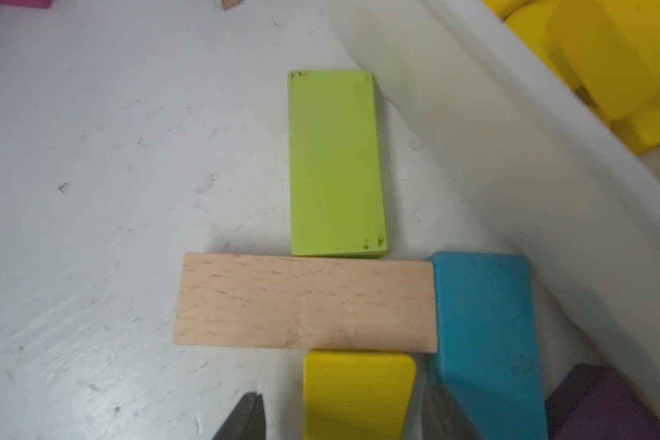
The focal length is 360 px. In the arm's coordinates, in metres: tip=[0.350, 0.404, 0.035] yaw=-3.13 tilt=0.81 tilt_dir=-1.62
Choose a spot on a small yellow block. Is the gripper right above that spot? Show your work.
Small yellow block: pixel (359, 404)
Where the gripper would land: (336, 409)
Error right in the picture ≈ 0.005 m
Error up in the picture ≈ 0.001 m
Picture right, in the arm's axes = (cos(yaw), sin(yaw)) = (cos(-3.13), sin(-3.13)) = (-1.000, -0.012)
Picture up, in the arm's axes = (-sin(yaw), cos(yaw)) = (0.012, -1.000)
Move = error right * picture right + error up * picture up = 0.005 * (-1.000, -0.012) + 0.001 * (0.012, -1.000) = (-0.005, -0.001) m
New position = tip + move = (0.350, 0.404) + (-0.005, -0.001) = (0.345, 0.403) m
Length of the move = sqrt((-0.005)^2 + (-0.001)^2) = 0.005 m
Lined up (within 0.02 m)? 0.005 < 0.02, so yes
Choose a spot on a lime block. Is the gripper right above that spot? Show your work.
Lime block: pixel (336, 164)
Where the gripper would land: (336, 409)
Error right in the picture ≈ 0.001 m
Error up in the picture ≈ 0.064 m
Picture right, in the arm's axes = (cos(yaw), sin(yaw)) = (cos(-3.13), sin(-3.13)) = (-1.000, -0.012)
Picture up, in the arm's axes = (-sin(yaw), cos(yaw)) = (0.012, -1.000)
Move = error right * picture right + error up * picture up = 0.001 * (-1.000, -0.012) + 0.064 * (0.012, -1.000) = (0.000, -0.064) m
New position = tip + move = (0.350, 0.404) + (0.000, -0.064) = (0.350, 0.340) m
Length of the move = sqrt(0.000^2 + (-0.064)^2) = 0.064 m
Lined up (within 0.02 m)? 0.064 >= 0.02, so no
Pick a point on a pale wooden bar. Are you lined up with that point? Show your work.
Pale wooden bar: pixel (303, 302)
Where the gripper would land: (336, 409)
Error right in the picture ≈ -0.010 m
Error up in the picture ≈ 0.024 m
Picture right, in the arm's axes = (cos(yaw), sin(yaw)) = (cos(-3.13), sin(-3.13)) = (-1.000, -0.012)
Picture up, in the arm's axes = (-sin(yaw), cos(yaw)) = (0.012, -1.000)
Move = error right * picture right + error up * picture up = -0.010 * (-1.000, -0.012) + 0.024 * (0.012, -1.000) = (0.010, -0.024) m
New position = tip + move = (0.350, 0.404) + (0.010, -0.024) = (0.360, 0.380) m
Length of the move = sqrt(0.010^2 + (-0.024)^2) = 0.026 m
Lined up (within 0.02 m)? 0.026 >= 0.02, so no
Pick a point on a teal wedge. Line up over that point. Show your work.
Teal wedge: pixel (486, 330)
Where the gripper would land: (336, 409)
Error right in the picture ≈ 0.039 m
Error up in the picture ≈ 0.019 m
Picture right, in the arm's axes = (cos(yaw), sin(yaw)) = (cos(-3.13), sin(-3.13)) = (-1.000, -0.012)
Picture up, in the arm's axes = (-sin(yaw), cos(yaw)) = (0.012, -1.000)
Move = error right * picture right + error up * picture up = 0.039 * (-1.000, -0.012) + 0.019 * (0.012, -1.000) = (-0.039, -0.019) m
New position = tip + move = (0.350, 0.404) + (-0.039, -0.019) = (0.311, 0.385) m
Length of the move = sqrt((-0.039)^2 + (-0.019)^2) = 0.043 m
Already lined up (within 0.02 m)? 0.043 >= 0.02, so no
